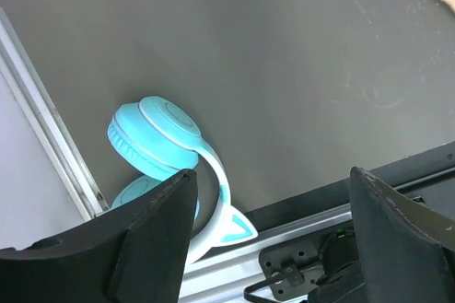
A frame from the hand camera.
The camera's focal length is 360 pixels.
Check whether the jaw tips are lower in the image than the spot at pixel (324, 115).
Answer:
yes
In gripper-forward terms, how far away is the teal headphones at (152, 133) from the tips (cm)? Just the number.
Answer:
11.6
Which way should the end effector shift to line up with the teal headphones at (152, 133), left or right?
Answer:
left
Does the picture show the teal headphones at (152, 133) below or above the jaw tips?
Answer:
above
